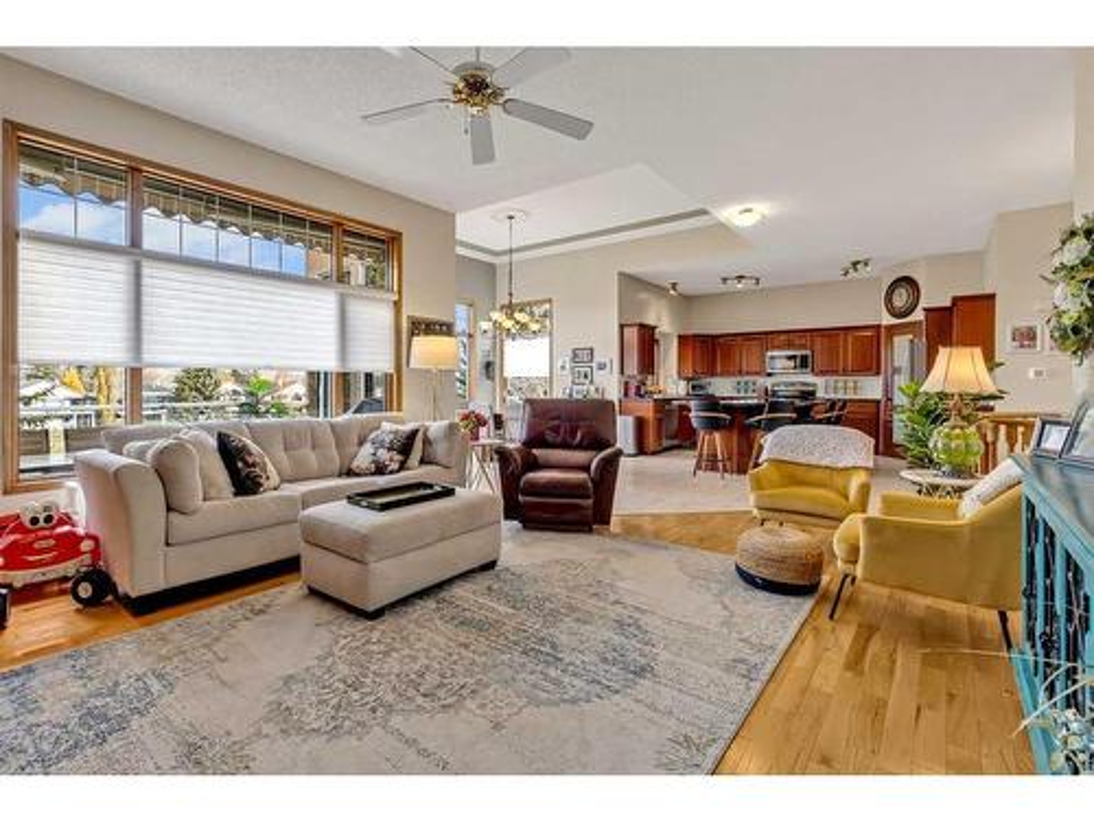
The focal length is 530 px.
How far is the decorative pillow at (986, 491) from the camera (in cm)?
222.1
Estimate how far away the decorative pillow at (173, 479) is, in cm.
272.1
